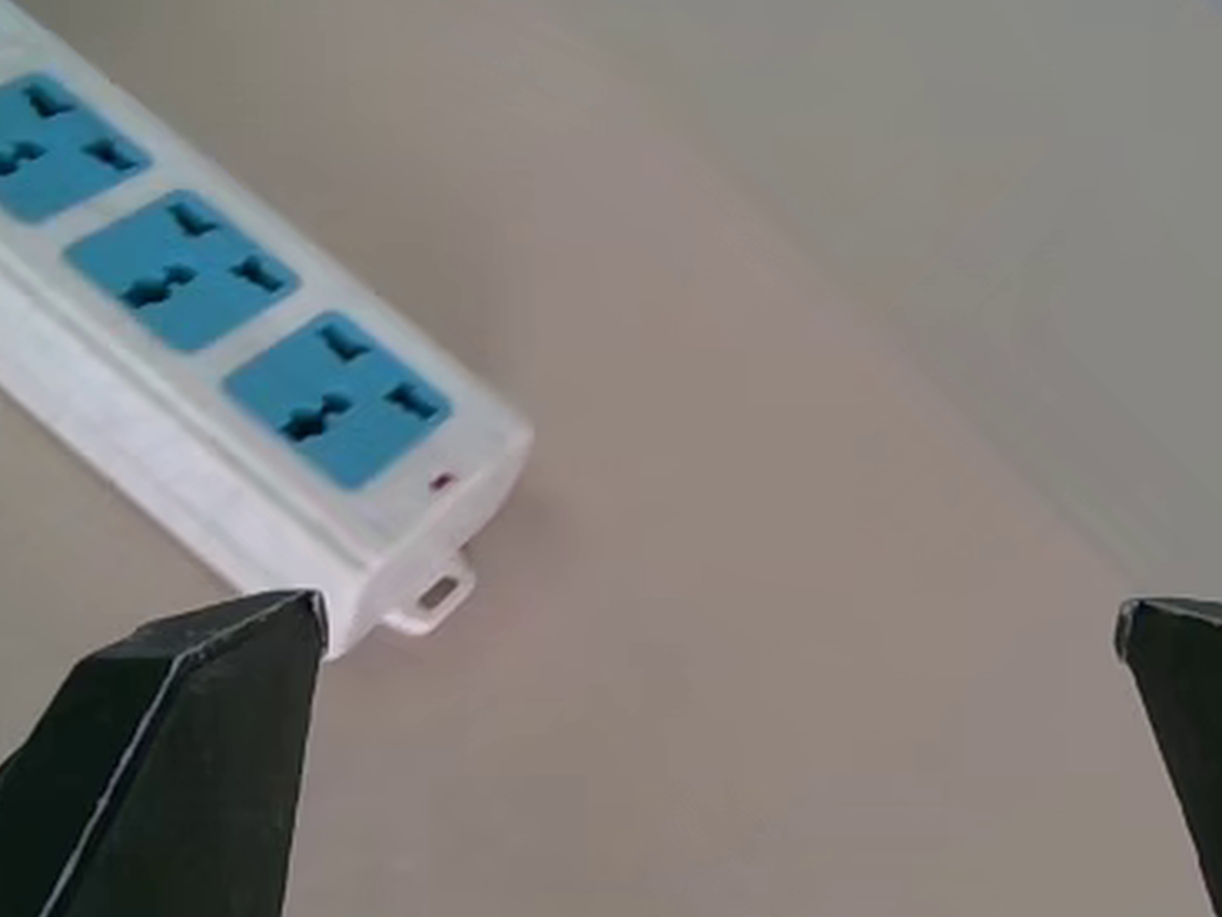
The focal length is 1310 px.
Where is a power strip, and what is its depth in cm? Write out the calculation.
Pixel: (97, 267)
Edge pixels: (10, 394), (204, 157)
Apparent size = √((204 - 10)² + (394 - 157)²) = 306 px
True size ≈ 5.9 cm
Distance from the camera = focal length · true size / apparent size = 1310 · 5.9 / 306 = 25.3 cm
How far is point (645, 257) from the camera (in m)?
0.35
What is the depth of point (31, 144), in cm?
24.4
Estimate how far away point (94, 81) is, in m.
0.26
